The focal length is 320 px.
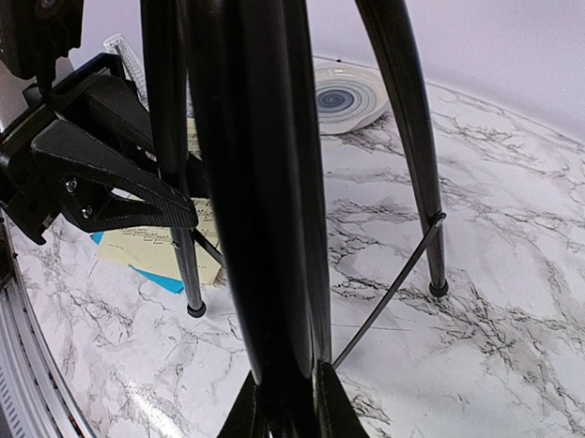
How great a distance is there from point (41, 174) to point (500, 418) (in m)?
0.36

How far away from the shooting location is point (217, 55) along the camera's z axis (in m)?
0.04

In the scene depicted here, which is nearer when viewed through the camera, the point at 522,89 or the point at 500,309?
the point at 500,309

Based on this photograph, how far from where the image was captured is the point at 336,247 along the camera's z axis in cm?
34.4

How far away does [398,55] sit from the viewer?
0.08 metres

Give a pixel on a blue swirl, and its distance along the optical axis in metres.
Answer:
(348,96), 0.500 metres

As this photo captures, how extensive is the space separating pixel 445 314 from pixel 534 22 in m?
0.44

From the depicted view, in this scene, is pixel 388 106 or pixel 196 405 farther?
pixel 388 106

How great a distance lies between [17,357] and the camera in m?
0.31

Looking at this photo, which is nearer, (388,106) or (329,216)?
(329,216)

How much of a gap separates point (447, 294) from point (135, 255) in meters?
0.37

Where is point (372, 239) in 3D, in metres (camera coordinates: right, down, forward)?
(0.086, 0.022, 0.341)

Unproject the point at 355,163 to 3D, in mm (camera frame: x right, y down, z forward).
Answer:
(83, -73, 417)

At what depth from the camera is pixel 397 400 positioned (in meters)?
0.24

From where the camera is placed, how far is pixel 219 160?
0.04m

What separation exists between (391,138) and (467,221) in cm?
16.8

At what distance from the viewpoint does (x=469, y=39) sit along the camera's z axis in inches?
16.58

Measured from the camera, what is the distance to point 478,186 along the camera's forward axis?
1.178 feet
